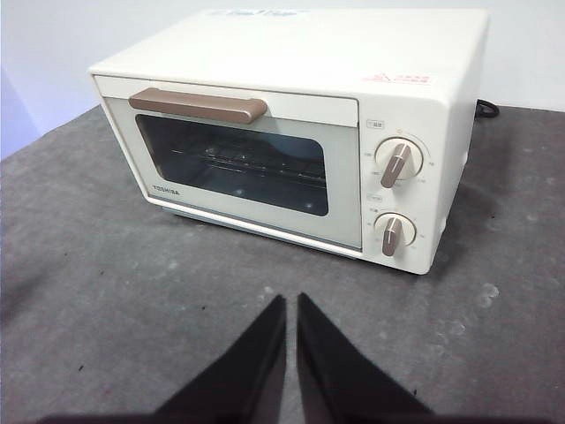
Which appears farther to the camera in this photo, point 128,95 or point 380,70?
point 128,95

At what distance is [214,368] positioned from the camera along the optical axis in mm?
80

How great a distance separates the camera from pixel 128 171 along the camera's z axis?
0.638 metres

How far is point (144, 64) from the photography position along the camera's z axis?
38.7 cm

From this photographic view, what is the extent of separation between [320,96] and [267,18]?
214 millimetres

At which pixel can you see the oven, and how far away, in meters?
(291,62), 0.345 meters

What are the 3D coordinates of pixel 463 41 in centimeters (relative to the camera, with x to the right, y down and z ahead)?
(14.5, -14.1, 33.3)

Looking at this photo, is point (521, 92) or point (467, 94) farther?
point (521, 92)

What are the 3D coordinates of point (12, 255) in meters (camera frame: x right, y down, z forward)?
(-0.357, 0.058, 0.515)

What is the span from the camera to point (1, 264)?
504 mm

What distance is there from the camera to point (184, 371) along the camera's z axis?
360mm

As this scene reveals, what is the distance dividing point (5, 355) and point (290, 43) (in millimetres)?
418

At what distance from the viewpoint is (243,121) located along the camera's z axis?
0.319m

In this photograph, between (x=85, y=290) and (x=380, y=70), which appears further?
(x=85, y=290)

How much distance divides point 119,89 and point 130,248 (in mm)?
199

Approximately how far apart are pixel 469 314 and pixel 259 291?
0.669 ft

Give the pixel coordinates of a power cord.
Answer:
(484,108)

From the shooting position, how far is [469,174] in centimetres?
52.4

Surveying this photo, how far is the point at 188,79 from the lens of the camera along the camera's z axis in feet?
1.153
